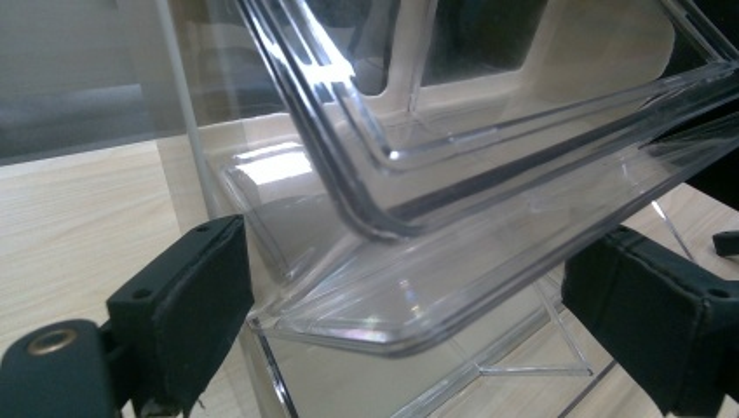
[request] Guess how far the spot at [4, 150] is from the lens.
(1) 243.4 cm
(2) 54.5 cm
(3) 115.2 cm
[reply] (3) 115.2 cm
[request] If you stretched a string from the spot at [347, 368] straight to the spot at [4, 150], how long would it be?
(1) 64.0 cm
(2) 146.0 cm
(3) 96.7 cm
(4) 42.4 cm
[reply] (2) 146.0 cm
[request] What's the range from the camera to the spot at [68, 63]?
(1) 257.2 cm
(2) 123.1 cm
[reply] (2) 123.1 cm
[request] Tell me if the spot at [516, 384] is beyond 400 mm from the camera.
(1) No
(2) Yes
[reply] (1) No
